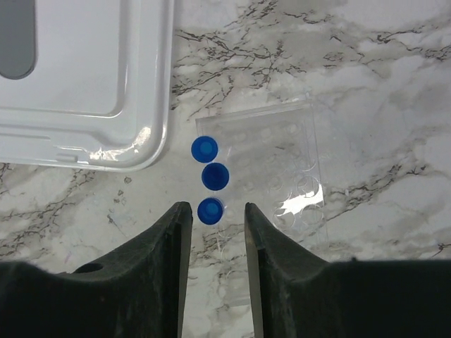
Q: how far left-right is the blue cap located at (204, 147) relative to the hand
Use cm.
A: Left: 0.6 cm
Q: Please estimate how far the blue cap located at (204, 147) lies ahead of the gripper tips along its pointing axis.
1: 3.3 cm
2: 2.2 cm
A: 2
